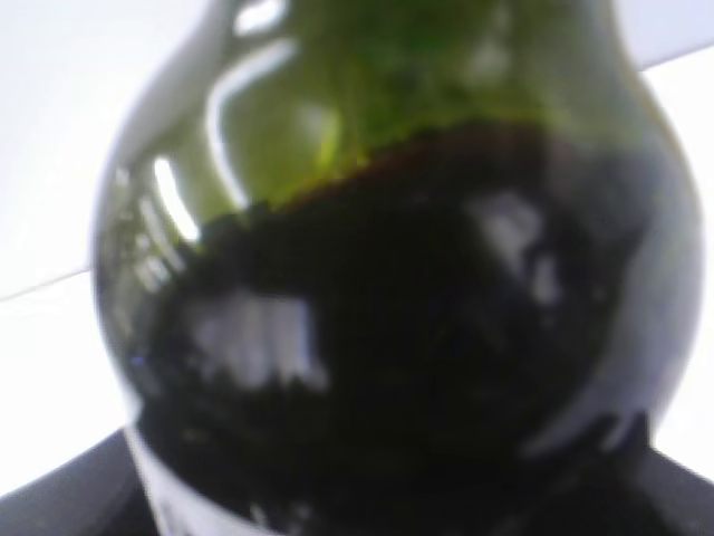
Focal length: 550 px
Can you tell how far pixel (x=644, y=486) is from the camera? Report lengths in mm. 71 millimetres
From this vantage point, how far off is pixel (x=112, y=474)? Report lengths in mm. 75 millimetres
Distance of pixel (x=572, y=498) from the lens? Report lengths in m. 0.083 metres
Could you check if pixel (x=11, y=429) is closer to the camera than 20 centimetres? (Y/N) N
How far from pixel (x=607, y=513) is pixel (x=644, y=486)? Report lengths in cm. 0.6 centimetres
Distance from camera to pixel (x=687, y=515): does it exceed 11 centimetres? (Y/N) N
